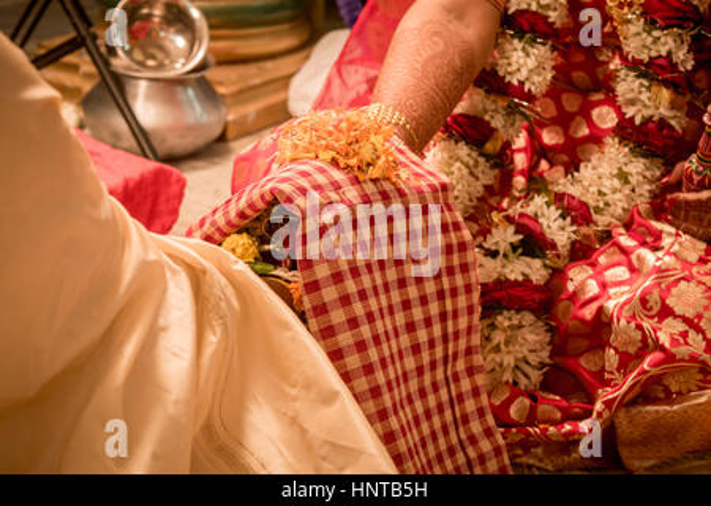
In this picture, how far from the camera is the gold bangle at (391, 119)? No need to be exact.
Roughly 1.02 m.
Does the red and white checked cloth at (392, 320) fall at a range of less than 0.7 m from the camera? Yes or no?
No.
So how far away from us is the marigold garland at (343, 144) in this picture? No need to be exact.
Around 0.94 m.
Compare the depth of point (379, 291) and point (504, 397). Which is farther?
Point (504, 397) is the farther one.
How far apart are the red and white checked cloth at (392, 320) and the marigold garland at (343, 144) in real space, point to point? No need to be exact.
0.16 m or so.
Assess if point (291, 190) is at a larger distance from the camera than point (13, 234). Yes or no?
Yes.
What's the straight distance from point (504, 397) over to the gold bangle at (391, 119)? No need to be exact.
0.34 m or so.
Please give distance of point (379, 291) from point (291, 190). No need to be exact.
Just about 0.12 m.
